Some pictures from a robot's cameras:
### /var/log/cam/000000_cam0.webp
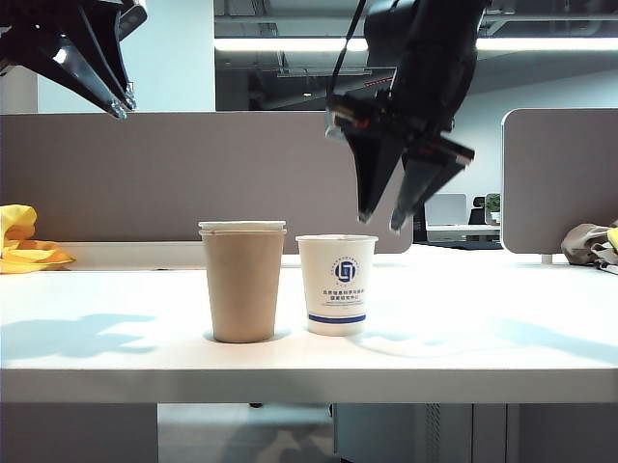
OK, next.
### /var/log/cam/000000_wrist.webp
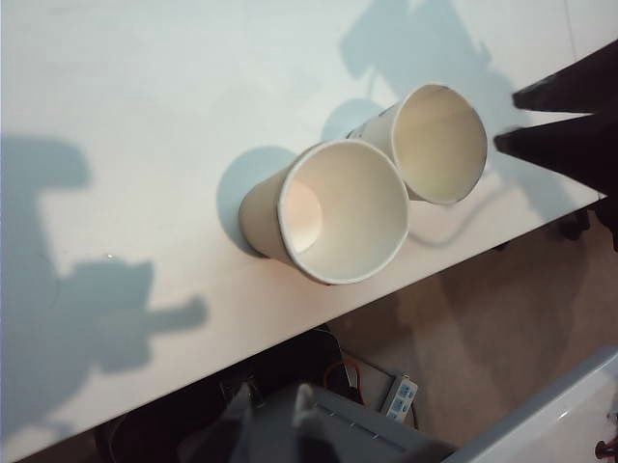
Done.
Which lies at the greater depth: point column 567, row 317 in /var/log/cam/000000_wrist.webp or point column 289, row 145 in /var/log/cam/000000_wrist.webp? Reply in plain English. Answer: Point column 567, row 317 in /var/log/cam/000000_wrist.webp is the more distant one.
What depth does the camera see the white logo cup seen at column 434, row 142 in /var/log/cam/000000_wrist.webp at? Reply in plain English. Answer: Around 0.306 m.
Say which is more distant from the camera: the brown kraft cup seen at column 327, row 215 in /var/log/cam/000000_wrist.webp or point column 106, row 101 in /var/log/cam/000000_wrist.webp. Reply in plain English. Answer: The brown kraft cup seen at column 327, row 215 in /var/log/cam/000000_wrist.webp lies farther out.
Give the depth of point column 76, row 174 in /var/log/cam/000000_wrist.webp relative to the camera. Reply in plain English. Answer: Approximately 0.251 m.
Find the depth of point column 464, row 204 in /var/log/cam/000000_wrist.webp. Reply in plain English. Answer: Close to 0.390 m.
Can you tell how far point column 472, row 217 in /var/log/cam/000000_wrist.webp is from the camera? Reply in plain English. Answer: The camera is 0.394 m from point column 472, row 217 in /var/log/cam/000000_wrist.webp.
